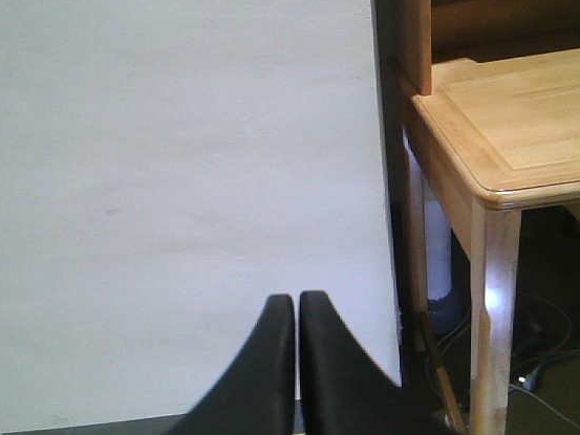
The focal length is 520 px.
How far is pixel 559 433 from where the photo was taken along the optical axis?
110.3 cm

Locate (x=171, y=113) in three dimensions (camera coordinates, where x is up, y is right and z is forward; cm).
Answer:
(15.6, -17.8, 77.7)

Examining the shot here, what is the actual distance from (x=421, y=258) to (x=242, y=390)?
113.6cm

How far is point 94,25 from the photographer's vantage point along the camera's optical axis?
27.87 inches

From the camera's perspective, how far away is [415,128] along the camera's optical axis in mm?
807

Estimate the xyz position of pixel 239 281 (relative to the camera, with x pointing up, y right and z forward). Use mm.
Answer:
(-116, -91, 947)

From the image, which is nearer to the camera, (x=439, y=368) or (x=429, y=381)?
(x=439, y=368)

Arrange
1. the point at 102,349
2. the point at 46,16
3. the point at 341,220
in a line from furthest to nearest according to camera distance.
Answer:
the point at 102,349
the point at 341,220
the point at 46,16

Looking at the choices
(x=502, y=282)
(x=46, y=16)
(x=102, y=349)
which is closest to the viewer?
(x=502, y=282)

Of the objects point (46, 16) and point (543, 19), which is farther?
point (543, 19)

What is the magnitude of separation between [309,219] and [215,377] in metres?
0.421

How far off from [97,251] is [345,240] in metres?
0.430

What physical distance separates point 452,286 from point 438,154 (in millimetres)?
719

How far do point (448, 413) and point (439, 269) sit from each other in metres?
0.339

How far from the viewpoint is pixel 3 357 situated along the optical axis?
1.040 meters

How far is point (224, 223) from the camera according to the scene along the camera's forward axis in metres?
0.882

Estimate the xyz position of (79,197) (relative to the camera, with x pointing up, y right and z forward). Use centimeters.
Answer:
(3.3, -34.2, 85.0)

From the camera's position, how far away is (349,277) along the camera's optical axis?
3.111ft

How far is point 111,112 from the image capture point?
77.5 centimetres

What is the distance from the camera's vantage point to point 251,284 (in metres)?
0.952

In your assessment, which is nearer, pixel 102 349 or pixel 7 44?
pixel 7 44

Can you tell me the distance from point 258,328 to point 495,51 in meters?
0.919

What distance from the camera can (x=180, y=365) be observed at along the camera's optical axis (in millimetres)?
1058
